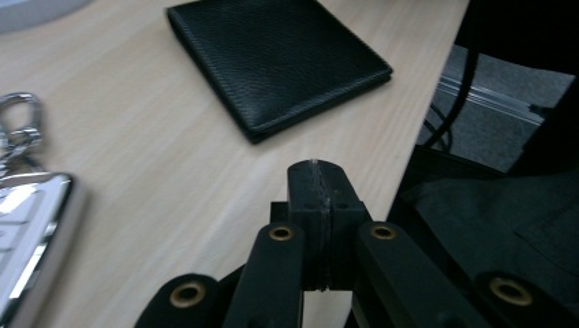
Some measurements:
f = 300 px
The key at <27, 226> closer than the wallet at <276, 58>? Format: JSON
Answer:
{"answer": true}
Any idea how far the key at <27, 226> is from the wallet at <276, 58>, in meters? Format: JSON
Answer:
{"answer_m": 0.145}
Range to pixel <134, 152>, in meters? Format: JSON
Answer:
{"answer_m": 0.151}
